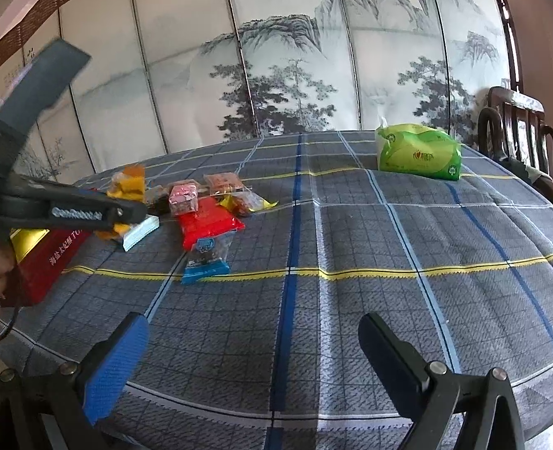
How far off is the point at [62, 126] from whoever took this picture in cm?
104.9

Is the point at [60, 108] less than 200 centimetres away from where the picture was taken? Return a boolean.
true

Please report the distance between the lens and the point at [296, 41]. I need it in cm.
88.8

The point at [204, 353] is how far from the point at [338, 36] in cm?
121.9

need distance the point at [296, 41] to the point at [60, 108]
I need it in cm.
136.6

Depth-wise, which is further back, the point at [338, 36] or the point at [204, 353]?
point at [338, 36]

